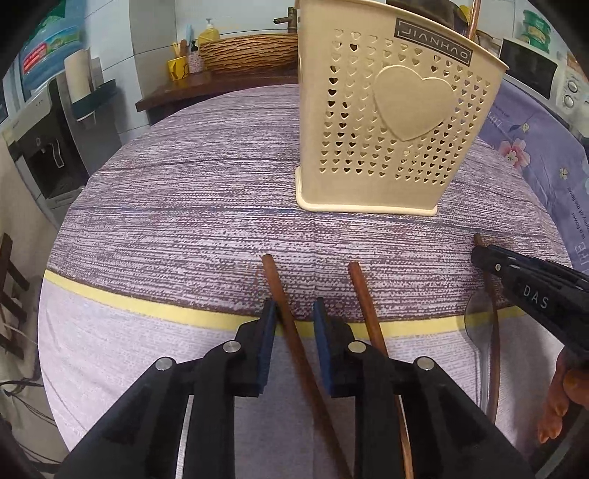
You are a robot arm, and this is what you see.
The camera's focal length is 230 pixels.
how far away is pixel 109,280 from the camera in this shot Approximately 5 inches.
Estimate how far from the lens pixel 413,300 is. Approximately 5 inches.
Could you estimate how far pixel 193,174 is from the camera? Approximately 8 inches.
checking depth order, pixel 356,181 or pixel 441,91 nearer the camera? Pixel 441,91.
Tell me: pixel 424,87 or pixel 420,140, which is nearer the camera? Pixel 424,87.
